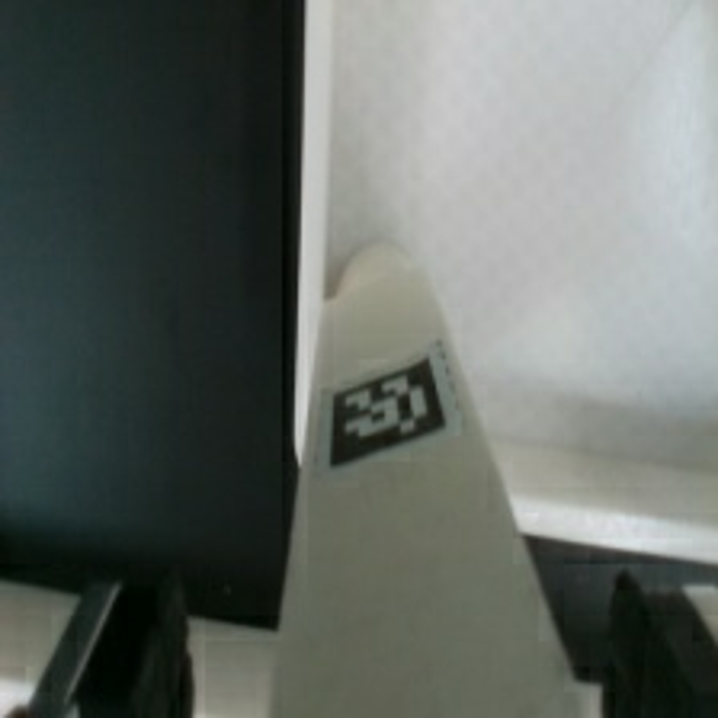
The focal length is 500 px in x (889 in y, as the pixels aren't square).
**Question:** Which has the lower depth value, the surface at (475, 251) or the leg at (402, 482)?
**Answer:** the leg at (402, 482)

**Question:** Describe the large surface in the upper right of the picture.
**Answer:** It is a pale, whitish-grey surface with a faint fine pattern.

**Question:** How much distance separates the camera from the surface at (254, 40)?
**Answer:** 15.9cm

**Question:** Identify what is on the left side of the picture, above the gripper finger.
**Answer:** A large, flat black panel

**Question:** Tell me the distance from the camera to the surface at (152, 43).
**Answer:** 15.9cm

**Question:** Is the surface at (309, 209) set back farther from the camera than the surface at (203, 434)? Return a boolean.
**Answer:** false

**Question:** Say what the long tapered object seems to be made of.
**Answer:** It seems to be made of smooth, pale plastic, perhaps 3D-printed.

